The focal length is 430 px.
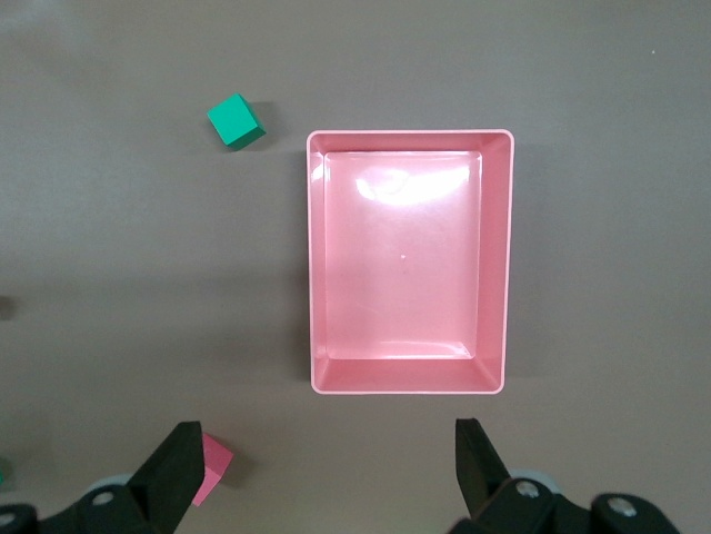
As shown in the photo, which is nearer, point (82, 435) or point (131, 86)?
point (131, 86)

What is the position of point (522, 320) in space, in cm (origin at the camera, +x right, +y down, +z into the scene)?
(23.9, 7.6, 62.3)

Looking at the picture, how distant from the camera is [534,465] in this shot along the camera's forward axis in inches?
25.75

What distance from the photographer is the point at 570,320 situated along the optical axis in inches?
24.46

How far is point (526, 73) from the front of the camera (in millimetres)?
576

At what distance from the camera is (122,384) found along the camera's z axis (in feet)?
2.13

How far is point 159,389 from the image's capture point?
0.65 meters

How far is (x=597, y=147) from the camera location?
0.59m

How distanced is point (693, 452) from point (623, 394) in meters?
0.14

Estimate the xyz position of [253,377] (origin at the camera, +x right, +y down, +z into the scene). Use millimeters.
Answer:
(-156, 163, 644)

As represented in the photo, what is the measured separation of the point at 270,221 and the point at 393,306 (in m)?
0.21

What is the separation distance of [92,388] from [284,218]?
398 mm

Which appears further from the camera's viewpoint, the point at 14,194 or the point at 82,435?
the point at 82,435

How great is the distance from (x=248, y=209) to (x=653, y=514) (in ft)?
1.90

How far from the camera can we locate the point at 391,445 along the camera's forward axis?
65.5 cm

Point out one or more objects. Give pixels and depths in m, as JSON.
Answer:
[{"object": "green cube", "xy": [236, 119], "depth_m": 0.548}, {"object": "pink tray", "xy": [409, 142], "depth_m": 0.543}]

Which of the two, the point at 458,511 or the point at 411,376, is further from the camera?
the point at 458,511

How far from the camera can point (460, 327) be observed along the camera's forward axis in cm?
62.5
